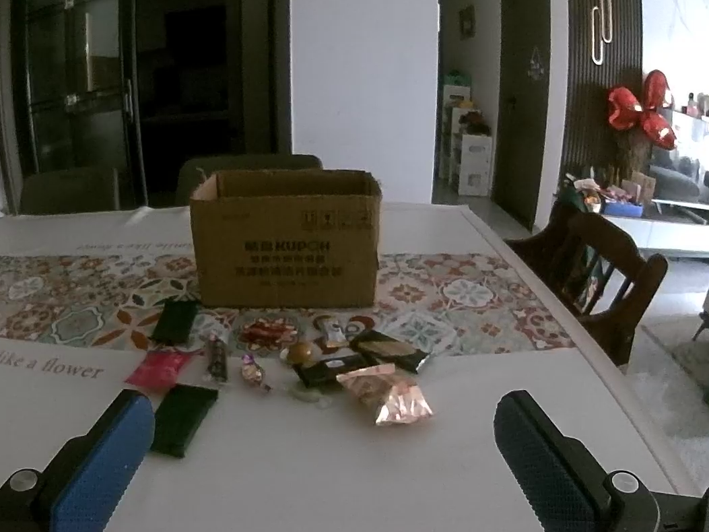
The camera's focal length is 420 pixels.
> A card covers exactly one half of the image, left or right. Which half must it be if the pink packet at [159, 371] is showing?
Right
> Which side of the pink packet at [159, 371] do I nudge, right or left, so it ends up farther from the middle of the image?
Right
